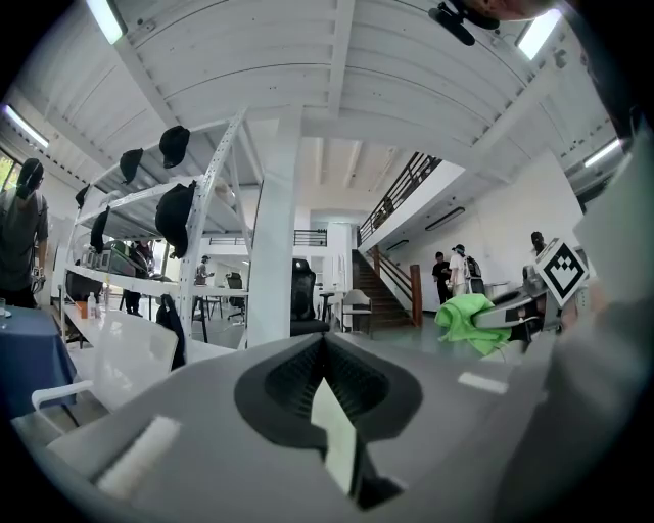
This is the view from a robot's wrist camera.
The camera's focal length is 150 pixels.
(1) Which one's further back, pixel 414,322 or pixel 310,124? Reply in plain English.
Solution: Pixel 414,322 is the more distant one.
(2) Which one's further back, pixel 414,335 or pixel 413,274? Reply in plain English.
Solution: Pixel 413,274 is the more distant one.
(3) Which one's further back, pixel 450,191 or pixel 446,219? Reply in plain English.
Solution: Pixel 446,219 is the more distant one.
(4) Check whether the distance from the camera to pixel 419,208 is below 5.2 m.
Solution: yes
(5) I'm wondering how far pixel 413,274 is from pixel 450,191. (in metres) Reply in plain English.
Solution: Estimated: 1.8 m.
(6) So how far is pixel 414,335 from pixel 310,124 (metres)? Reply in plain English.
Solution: They're about 3.4 m apart.
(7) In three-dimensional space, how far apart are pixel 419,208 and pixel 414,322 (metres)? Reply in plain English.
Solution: About 2.4 m.
